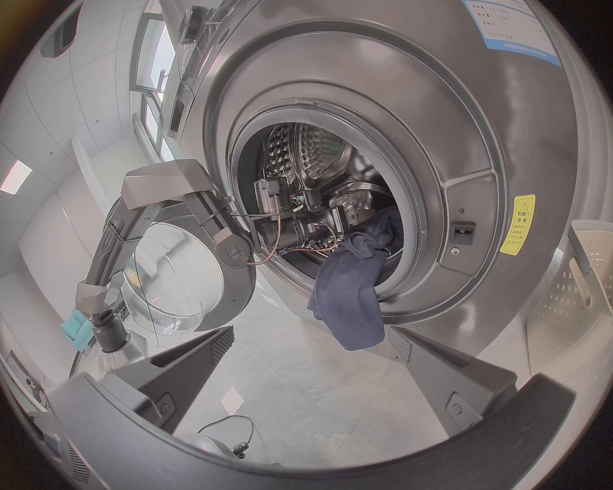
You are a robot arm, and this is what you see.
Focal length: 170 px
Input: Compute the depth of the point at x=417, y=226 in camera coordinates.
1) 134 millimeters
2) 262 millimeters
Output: 1
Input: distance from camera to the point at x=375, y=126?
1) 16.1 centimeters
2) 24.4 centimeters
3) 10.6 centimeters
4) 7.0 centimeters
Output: 3
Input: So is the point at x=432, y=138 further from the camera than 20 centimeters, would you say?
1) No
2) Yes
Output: 1
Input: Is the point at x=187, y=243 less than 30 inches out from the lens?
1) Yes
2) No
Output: 1
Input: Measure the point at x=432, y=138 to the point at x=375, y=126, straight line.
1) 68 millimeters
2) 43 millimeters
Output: 2
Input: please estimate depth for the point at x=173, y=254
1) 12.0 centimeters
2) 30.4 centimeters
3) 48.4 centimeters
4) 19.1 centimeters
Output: 2
